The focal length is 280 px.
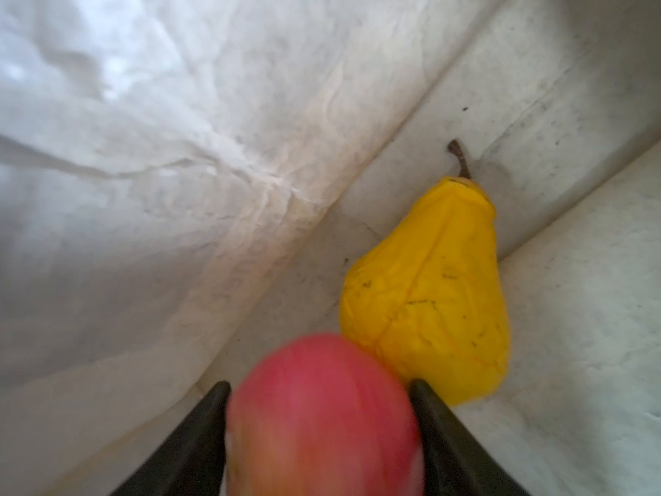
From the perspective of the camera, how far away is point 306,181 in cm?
9.9

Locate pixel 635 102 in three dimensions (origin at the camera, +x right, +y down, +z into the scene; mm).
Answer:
(123, -55, 115)

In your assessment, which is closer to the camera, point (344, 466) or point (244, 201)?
point (344, 466)

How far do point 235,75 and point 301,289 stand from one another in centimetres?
12.2

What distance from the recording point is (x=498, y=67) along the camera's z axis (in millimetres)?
118

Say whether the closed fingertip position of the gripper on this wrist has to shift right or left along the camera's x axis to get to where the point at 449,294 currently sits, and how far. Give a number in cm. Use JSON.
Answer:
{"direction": "right", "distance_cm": 4.4}

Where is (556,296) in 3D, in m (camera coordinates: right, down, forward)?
(0.093, 0.018, 0.119)

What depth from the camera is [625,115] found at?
4.62 inches

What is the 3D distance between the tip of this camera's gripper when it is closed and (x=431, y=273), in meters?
0.056

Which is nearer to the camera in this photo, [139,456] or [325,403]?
[325,403]

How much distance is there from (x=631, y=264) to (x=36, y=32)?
17.7 centimetres

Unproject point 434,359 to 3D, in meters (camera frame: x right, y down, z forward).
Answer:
(0.034, 0.034, 0.093)

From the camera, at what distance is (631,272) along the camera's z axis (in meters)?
0.110

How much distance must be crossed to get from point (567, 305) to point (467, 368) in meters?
0.059

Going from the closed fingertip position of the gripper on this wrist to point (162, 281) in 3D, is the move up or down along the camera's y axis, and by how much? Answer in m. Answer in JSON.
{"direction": "up", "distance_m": 0.037}

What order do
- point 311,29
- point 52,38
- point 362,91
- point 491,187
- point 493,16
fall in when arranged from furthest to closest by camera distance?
point 491,187
point 493,16
point 362,91
point 311,29
point 52,38

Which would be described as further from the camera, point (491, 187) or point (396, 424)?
point (491, 187)

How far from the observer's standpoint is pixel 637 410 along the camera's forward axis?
10.7 cm

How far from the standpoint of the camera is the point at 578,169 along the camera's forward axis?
0.415ft

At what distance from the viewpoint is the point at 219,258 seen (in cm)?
10.1

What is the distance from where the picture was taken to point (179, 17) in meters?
0.048

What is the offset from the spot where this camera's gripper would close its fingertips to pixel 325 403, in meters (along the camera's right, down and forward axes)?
(0.003, -0.010, -0.023)

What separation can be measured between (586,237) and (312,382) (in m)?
0.121

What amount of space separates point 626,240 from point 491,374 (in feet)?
0.241

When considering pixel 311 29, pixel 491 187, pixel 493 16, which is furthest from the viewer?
pixel 491 187

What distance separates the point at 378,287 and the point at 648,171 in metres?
0.112

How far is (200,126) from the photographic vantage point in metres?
0.064
